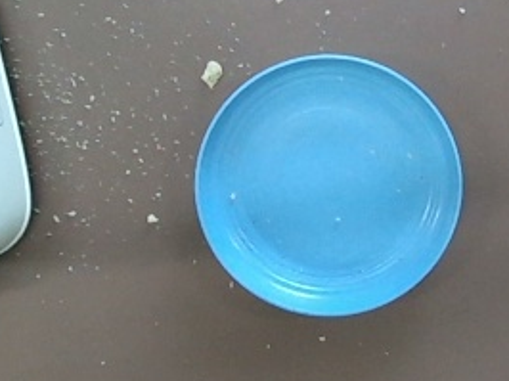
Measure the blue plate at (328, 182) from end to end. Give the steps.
Physical size ≈ 20.0 cm
Edges: (194, 185), (462, 185)
Apparent size = 462 − 194 = 268 px
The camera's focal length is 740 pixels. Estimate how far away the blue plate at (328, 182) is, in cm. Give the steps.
Distance = focal length × physical size / apparent size = 740 × 20.0 / 268 = 55.2 cm
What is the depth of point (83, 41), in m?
0.55
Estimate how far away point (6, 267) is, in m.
0.57
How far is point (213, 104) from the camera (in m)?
0.56
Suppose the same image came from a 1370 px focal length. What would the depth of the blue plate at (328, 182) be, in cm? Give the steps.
Distance = focal length × physical size / apparent size = 1370 × 20.0 / 268 = 102.2 cm
